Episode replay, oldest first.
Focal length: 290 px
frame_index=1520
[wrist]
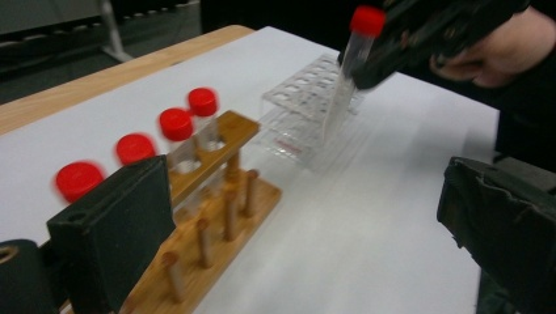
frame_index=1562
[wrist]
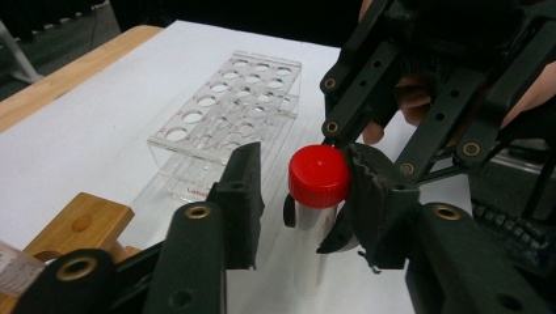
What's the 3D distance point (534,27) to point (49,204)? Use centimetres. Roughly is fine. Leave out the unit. 35
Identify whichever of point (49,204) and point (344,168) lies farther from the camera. point (49,204)
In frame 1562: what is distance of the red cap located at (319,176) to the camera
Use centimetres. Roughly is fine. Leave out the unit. 9
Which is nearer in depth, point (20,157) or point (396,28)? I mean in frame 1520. point (396,28)
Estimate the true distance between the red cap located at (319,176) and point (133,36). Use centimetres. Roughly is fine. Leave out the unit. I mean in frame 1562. 58
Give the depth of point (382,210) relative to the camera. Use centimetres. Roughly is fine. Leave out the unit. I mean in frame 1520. 31
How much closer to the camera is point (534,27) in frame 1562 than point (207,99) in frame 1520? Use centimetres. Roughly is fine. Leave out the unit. 9
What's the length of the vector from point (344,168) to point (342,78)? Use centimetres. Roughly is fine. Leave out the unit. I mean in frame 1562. 6
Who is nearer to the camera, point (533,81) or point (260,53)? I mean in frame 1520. point (533,81)
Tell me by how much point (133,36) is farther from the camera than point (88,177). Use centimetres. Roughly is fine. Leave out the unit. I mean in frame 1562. 26
